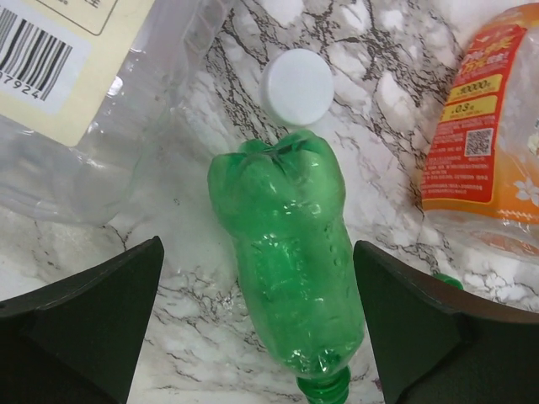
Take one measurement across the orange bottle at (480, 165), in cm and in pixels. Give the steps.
True size ~ 13.3 cm
Opposite edges: (480, 30), (480, 240)
Size in the image = 240 - 30 = 210 px
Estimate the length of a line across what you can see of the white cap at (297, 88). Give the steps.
True size ~ 4.0 cm
Opposite edges: (259, 88), (333, 88)
Size in the image = 333 - 259 = 74 px
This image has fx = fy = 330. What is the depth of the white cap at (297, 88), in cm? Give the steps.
Distance from the camera = focal length * true size / size in the image = 330 * 4.0 / 74 = 17.8 cm
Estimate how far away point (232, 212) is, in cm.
13.8
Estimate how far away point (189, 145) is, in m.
0.172
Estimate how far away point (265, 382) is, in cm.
21.8
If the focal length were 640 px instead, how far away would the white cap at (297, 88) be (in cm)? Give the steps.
Distance from the camera = focal length * true size / size in the image = 640 * 4.0 / 74 = 34.6 cm
